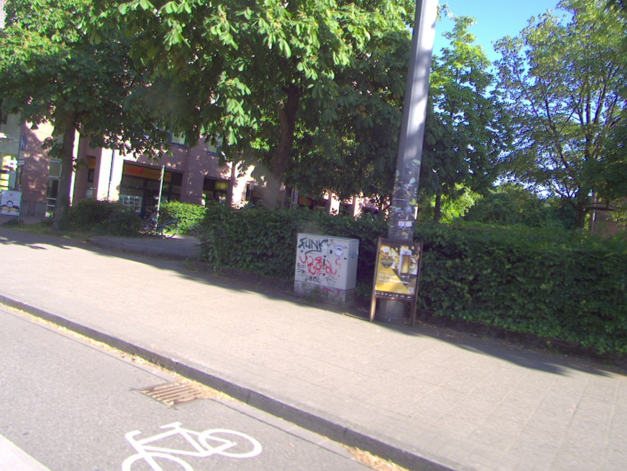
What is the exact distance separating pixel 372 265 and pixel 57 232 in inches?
510

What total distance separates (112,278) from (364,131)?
18.5 feet

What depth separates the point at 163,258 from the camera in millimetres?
12490

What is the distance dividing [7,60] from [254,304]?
11980 millimetres

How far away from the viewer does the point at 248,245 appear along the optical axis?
9.77 meters

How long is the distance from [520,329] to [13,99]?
17.4m

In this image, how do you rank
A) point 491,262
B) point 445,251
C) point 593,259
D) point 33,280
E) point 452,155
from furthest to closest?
point 452,155 → point 33,280 → point 445,251 → point 491,262 → point 593,259

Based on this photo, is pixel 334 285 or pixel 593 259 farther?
pixel 334 285

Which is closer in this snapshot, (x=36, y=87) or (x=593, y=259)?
(x=593, y=259)

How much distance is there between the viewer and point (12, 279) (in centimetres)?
815

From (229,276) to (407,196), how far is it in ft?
15.2

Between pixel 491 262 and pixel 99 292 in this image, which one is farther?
pixel 99 292

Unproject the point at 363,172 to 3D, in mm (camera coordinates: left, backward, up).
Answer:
(-1365, -12334, 1621)

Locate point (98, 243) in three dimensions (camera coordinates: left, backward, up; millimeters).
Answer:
(5964, -13597, -223)

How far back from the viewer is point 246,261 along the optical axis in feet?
32.5

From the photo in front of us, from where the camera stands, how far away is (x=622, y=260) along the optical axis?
5.82 meters

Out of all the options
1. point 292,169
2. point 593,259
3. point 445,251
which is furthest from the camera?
point 292,169

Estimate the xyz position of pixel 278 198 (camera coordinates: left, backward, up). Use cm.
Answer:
(80, -1108, 85)

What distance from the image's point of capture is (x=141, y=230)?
17.8m

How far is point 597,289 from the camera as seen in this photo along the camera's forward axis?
5982 mm

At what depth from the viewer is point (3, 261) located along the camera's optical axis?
390 inches

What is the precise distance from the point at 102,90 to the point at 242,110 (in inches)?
325

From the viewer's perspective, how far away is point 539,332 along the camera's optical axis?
6.22m
